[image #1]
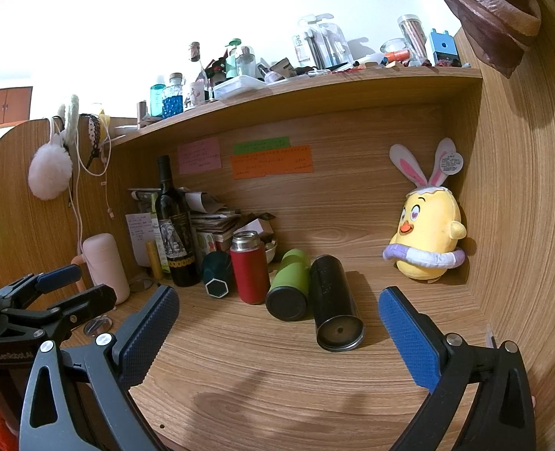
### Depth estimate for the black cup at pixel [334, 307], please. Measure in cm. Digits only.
28.6

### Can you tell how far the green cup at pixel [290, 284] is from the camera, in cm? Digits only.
35.8

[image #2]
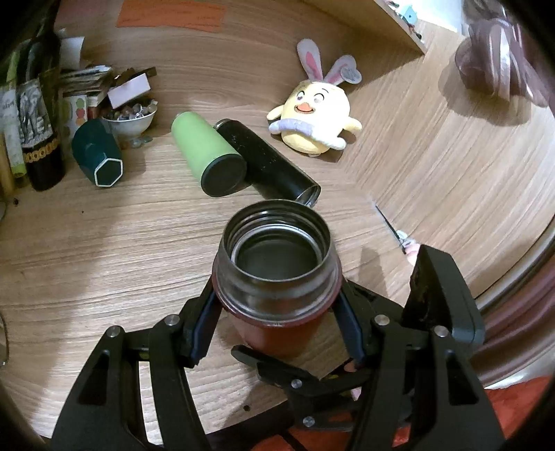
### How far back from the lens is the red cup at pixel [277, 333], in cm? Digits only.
8.8

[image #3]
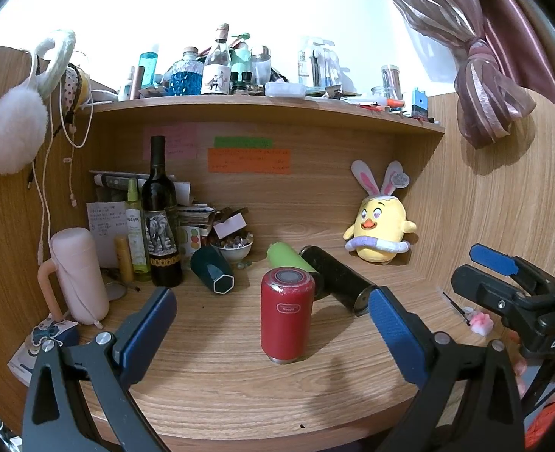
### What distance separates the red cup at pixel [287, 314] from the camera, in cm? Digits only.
24.0

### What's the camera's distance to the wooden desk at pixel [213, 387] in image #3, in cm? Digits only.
22.8

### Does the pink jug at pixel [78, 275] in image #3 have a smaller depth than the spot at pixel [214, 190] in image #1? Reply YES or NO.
YES

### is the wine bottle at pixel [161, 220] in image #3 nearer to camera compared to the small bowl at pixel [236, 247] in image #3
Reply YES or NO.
YES

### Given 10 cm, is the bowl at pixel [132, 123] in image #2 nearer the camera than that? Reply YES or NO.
NO

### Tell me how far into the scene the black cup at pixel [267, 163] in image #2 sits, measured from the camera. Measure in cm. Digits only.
27.8

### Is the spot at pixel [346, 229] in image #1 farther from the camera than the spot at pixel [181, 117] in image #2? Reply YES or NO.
YES

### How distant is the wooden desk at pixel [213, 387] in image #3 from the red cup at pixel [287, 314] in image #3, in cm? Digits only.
13.6

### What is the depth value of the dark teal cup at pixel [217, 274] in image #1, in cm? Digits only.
44.7

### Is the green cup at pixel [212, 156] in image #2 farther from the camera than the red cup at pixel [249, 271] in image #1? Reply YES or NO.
NO

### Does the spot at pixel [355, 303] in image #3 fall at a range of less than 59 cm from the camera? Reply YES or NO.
YES

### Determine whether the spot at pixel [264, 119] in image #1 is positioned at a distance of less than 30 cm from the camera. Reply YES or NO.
NO

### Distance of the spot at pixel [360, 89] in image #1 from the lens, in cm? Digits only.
30.9

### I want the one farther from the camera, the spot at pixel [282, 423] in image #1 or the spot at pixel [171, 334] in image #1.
spot at pixel [171, 334] in image #1

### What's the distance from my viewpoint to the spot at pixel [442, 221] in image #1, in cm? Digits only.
33.7

